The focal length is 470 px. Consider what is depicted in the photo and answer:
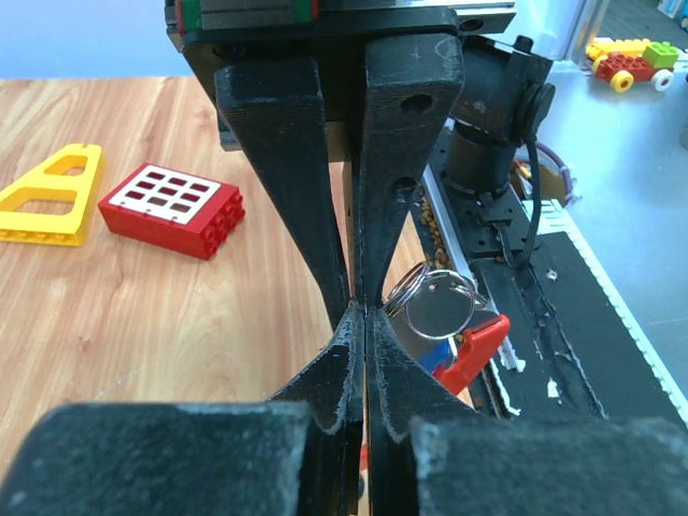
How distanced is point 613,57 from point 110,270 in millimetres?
678

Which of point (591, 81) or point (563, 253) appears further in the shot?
point (591, 81)

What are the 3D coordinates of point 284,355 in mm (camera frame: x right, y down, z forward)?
(-42, 69, 332)

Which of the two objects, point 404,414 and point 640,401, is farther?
point 640,401

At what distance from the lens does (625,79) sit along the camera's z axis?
606 mm

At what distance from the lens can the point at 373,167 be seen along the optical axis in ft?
0.417

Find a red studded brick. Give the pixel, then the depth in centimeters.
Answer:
[170, 210], 38.6 centimeters

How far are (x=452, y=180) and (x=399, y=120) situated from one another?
0.352 m

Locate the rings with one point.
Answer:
[434,305]

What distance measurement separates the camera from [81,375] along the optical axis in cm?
31.9

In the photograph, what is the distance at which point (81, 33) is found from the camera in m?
0.621

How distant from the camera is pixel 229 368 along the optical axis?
1.064 ft

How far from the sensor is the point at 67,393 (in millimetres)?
310

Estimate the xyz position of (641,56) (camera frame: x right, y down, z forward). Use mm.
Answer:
(419, -285, 628)

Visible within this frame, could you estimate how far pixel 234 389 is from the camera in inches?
12.34

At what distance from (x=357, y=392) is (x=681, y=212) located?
50.1cm

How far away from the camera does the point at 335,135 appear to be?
5.48 inches

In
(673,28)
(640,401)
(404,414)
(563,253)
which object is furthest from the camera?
(673,28)

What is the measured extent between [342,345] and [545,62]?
34.2cm
